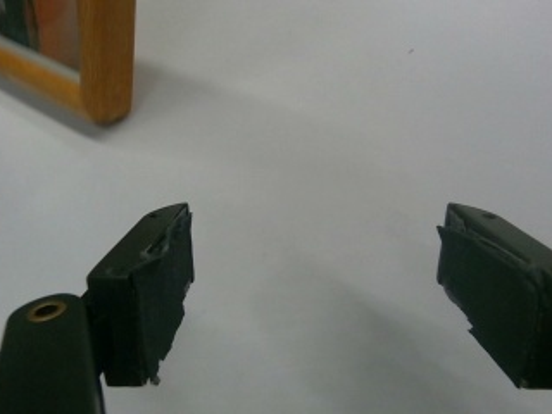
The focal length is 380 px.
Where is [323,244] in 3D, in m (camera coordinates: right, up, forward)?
(0.018, -0.014, 0.143)

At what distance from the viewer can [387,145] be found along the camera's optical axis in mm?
172

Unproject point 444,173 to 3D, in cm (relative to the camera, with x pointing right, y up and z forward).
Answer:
(7.3, 1.5, 16.1)

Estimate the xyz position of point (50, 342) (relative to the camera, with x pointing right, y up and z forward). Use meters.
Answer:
(-0.034, -0.021, 0.057)

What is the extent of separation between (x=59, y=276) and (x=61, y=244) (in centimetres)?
1.5

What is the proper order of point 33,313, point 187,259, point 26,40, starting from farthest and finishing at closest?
point 26,40 → point 187,259 → point 33,313

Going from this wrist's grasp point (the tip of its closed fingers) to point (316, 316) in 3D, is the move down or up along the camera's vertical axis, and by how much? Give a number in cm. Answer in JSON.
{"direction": "down", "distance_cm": 3.1}

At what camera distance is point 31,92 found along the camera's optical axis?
20.6cm

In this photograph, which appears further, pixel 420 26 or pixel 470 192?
pixel 420 26

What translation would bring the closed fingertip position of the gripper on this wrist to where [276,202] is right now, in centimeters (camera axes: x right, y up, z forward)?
(-1.1, 0.8, 4.2)

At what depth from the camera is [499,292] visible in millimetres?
73

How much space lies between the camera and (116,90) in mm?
180

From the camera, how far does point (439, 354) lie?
0.385 ft

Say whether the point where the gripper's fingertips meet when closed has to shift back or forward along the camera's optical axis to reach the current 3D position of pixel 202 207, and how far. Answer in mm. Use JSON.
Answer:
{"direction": "forward", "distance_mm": 43}

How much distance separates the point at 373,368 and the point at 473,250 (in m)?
0.056

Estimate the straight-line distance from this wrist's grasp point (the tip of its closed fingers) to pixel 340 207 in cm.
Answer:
4.4

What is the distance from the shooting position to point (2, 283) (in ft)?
0.452

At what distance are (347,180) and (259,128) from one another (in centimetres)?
5.1

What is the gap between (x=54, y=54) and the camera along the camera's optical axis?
18.0 cm

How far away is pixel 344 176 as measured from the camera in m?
0.162

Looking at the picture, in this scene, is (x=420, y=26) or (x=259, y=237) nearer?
(x=259, y=237)

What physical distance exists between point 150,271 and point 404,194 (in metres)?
0.116

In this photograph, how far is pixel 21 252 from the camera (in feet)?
0.479

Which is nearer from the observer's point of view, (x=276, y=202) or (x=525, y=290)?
(x=525, y=290)

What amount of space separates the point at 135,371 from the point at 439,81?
0.199 m

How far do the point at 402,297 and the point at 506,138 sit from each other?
0.100m

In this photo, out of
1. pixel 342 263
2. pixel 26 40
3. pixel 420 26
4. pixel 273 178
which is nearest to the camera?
pixel 342 263
